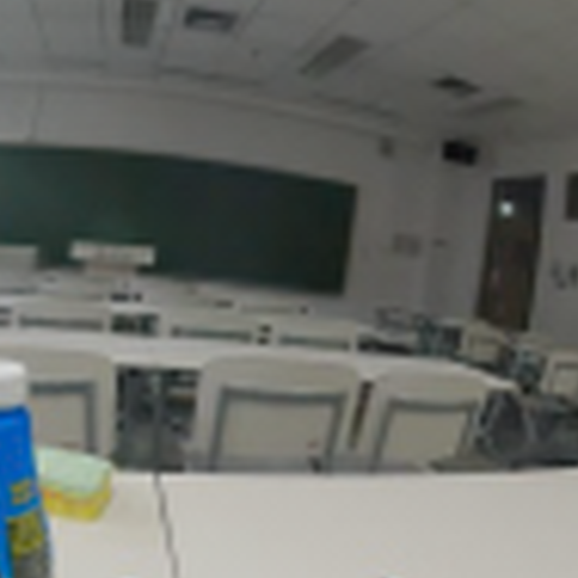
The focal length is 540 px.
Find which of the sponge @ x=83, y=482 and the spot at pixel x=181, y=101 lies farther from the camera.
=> The spot at pixel x=181, y=101.
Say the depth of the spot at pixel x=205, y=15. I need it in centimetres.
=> Around 432.8cm.
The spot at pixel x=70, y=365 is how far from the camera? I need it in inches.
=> Around 45.6in.
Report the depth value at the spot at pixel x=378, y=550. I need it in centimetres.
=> Around 50.6cm.
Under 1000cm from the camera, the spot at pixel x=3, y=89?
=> Yes.
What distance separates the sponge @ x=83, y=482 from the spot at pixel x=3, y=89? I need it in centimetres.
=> Around 684.1cm.
